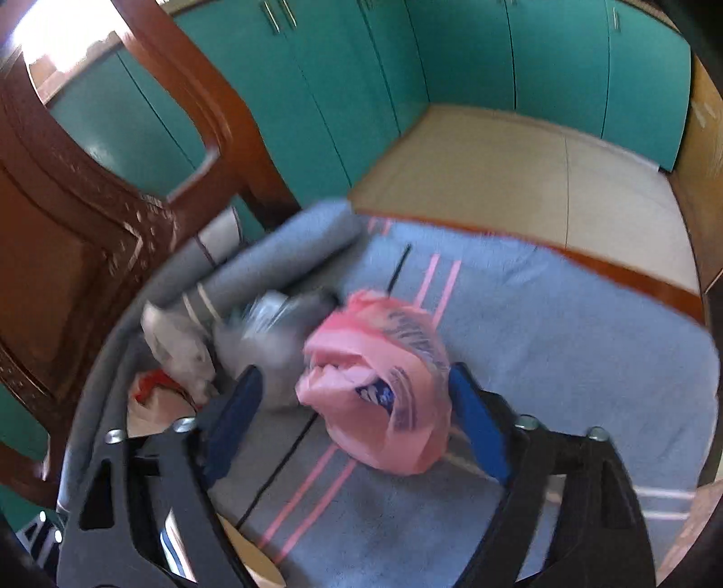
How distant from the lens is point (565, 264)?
0.439ft

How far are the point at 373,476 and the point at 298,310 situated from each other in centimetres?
9.3

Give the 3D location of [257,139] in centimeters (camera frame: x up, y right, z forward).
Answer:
(13.0, -8.4, 19.6)

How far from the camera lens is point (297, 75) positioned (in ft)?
1.675

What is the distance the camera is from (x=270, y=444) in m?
0.142

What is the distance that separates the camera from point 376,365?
93mm

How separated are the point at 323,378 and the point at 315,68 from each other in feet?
2.510

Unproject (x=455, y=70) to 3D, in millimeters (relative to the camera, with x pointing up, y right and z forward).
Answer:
(976, 428, 862)

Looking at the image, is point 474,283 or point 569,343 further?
point 474,283

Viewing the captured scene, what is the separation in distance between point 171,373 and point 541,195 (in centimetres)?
94.5

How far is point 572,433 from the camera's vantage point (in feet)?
0.299

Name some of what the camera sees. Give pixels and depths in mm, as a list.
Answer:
- crumpled pink plastic bag (379, 385): 92 mm

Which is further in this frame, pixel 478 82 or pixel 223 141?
pixel 478 82

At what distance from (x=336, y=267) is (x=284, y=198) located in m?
0.098

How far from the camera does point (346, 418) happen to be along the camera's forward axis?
0.097 meters

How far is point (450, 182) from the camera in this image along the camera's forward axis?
805 millimetres

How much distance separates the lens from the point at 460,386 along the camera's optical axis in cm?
9.3

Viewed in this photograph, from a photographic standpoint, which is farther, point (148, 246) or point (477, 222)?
point (477, 222)
